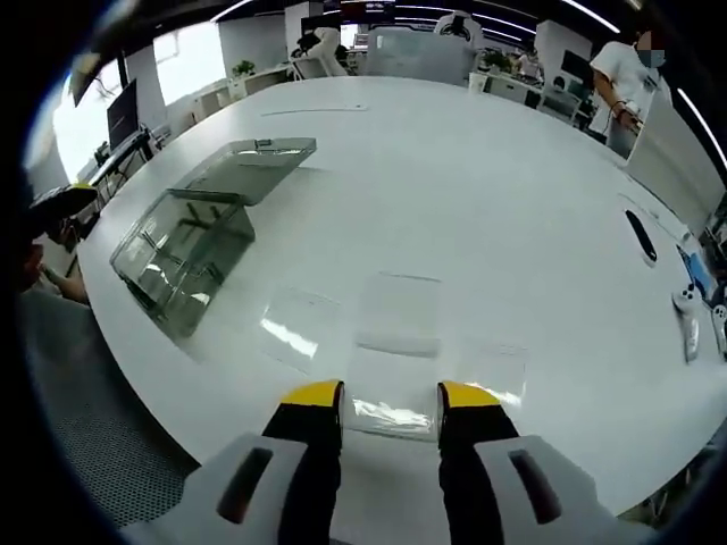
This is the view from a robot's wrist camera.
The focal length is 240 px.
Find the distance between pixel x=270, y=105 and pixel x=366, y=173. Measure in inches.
23.2
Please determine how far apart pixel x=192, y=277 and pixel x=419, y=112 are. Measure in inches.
19.3
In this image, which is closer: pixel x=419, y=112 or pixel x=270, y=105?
pixel x=419, y=112
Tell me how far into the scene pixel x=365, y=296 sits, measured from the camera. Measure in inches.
6.6
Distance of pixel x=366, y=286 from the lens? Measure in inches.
6.7
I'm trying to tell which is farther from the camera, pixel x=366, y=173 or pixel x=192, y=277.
pixel x=366, y=173
